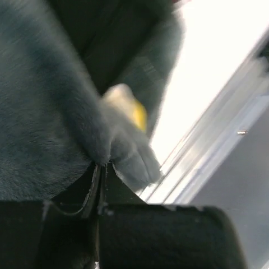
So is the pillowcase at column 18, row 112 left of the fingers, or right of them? Should be left.
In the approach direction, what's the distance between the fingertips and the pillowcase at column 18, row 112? Estimated 1.1 inches.
